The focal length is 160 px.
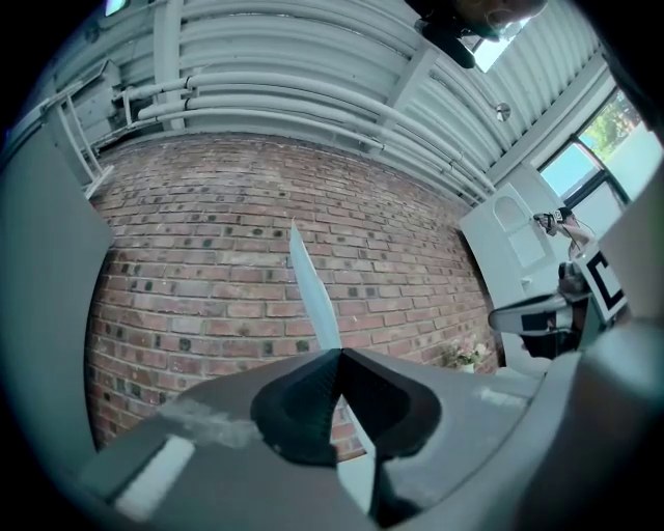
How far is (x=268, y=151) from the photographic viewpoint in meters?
0.803

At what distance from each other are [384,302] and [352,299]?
142mm

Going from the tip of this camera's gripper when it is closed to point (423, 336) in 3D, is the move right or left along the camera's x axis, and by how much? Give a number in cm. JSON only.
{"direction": "right", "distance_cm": 37.1}

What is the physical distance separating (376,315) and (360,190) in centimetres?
74.3

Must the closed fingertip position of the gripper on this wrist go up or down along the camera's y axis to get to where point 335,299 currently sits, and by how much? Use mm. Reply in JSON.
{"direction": "down", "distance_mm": 52}

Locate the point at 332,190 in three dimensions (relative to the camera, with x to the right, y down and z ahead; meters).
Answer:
(-0.023, -0.439, 0.807)

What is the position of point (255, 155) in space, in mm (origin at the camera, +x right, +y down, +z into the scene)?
(-489, -694, 758)

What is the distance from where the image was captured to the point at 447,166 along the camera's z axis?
120.0 cm

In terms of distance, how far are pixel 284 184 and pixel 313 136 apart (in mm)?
740

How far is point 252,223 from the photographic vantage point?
56.3cm

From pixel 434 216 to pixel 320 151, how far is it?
40.05 inches

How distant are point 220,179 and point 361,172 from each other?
0.895 metres

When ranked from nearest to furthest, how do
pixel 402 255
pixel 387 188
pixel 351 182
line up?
pixel 402 255 → pixel 351 182 → pixel 387 188

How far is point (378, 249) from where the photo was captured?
0.721 m

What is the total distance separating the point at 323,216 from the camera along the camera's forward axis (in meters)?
0.699

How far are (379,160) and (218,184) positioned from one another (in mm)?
1292

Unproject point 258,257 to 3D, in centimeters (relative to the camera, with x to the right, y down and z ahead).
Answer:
(-27.4, -4.1, 51.6)

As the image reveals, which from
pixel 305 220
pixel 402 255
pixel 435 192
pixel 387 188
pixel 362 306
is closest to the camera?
pixel 362 306

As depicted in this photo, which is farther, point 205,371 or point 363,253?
point 363,253

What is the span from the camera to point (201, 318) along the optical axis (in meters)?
0.370

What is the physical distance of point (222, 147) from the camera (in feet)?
2.323

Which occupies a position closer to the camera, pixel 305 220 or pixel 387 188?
pixel 305 220

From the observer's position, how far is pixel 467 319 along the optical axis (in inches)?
29.27

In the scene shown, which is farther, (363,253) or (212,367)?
(363,253)

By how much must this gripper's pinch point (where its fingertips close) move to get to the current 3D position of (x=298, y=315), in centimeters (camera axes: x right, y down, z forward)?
(-13.0, 9.5, 36.9)

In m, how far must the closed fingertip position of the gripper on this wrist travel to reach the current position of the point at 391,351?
0.524

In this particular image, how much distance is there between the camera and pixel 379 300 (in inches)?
23.75
